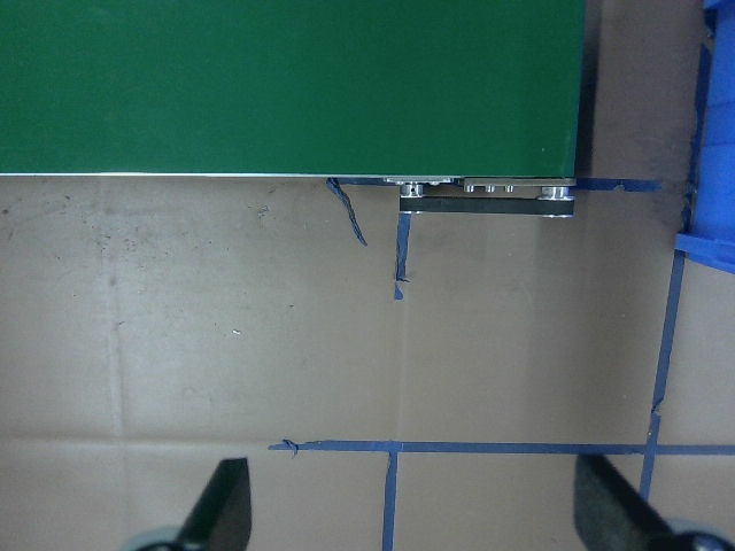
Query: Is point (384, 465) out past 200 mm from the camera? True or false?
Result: True
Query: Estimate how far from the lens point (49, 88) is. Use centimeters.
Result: Roughly 35.7 cm
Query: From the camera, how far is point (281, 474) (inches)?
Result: Roughly 19.3 in
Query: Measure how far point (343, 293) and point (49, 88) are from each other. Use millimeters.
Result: Roughly 259 mm
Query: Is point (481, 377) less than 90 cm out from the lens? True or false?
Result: True
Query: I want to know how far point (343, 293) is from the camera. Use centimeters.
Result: Roughly 45.9 cm
